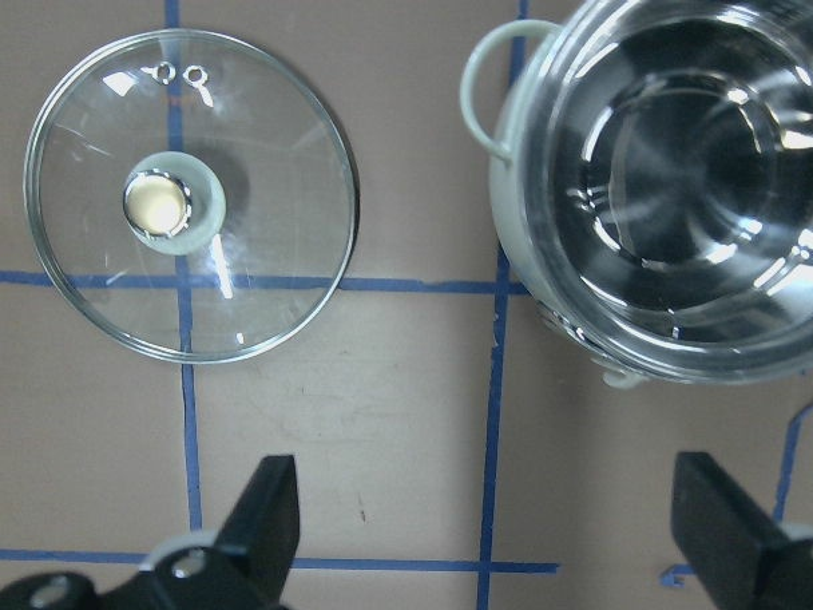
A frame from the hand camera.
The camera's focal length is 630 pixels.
Determine the left-right offset of the lid seen at (191, 173) from the fingertips.
1: 18 cm left 2: 18 cm right
1: 18 cm left
Estimate depth: the lid seen at (191, 173).
1: 41 cm 2: 24 cm
1: 41 cm
Which direction, up or down in its own view, must the hand go to point right at the lid seen at (191, 173)?
1: down 2: up
2: up
